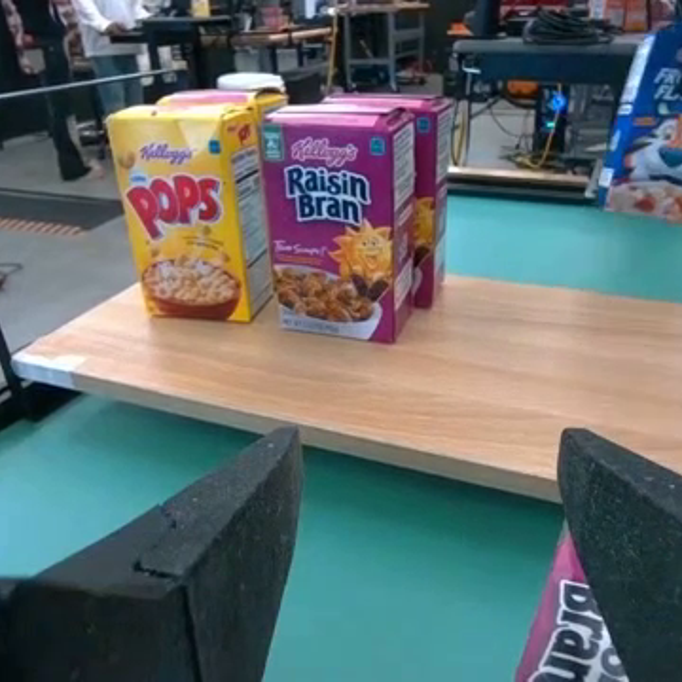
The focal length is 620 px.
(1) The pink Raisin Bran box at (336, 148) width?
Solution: around 0.078 meters
